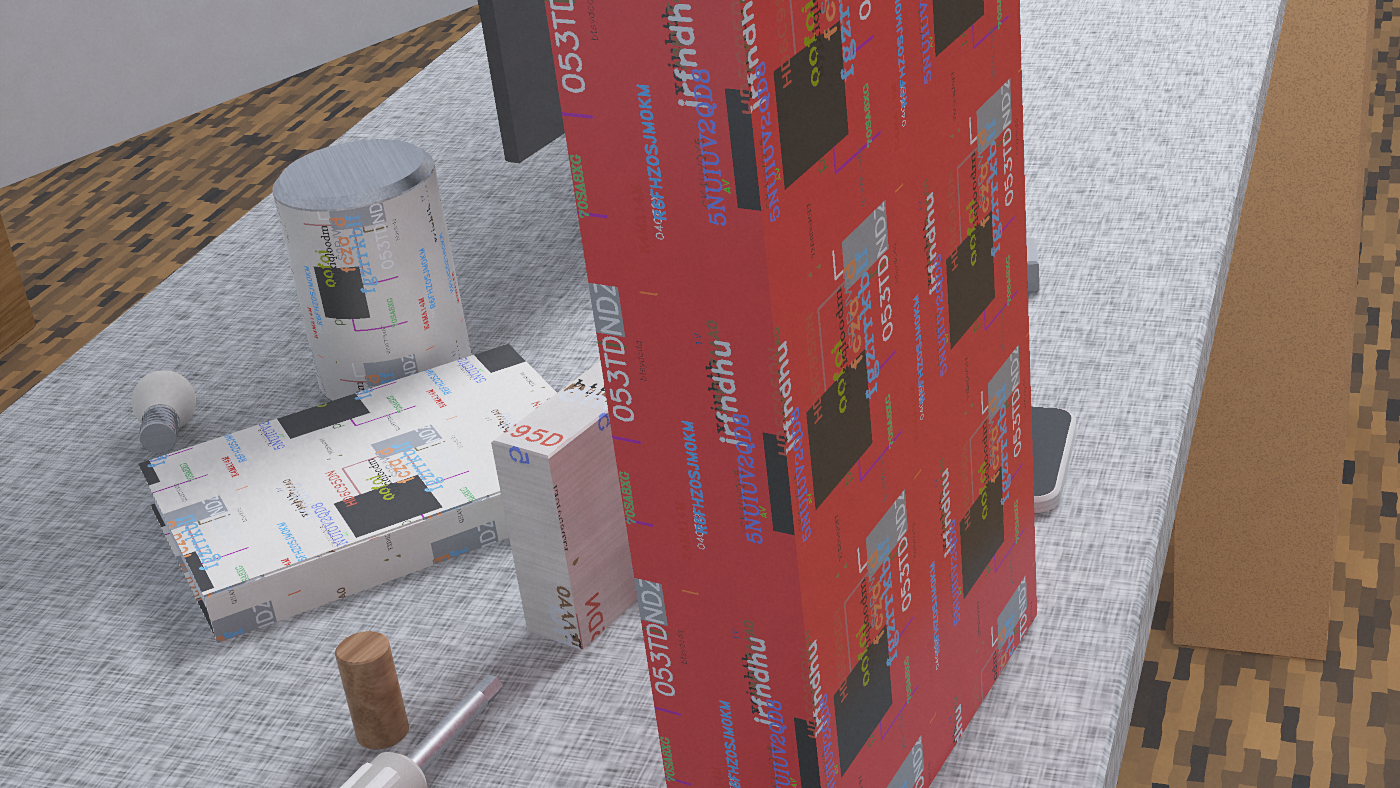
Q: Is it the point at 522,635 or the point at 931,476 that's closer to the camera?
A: The point at 931,476
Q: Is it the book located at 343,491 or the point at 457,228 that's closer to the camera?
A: The book located at 343,491
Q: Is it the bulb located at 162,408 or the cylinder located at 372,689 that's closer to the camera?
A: The cylinder
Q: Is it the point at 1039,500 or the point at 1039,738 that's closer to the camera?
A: The point at 1039,738
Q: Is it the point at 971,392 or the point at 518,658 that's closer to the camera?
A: The point at 971,392
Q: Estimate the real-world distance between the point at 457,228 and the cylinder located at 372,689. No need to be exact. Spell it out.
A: Forty-five centimetres
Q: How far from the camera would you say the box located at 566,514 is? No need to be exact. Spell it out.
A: Sixty-eight centimetres
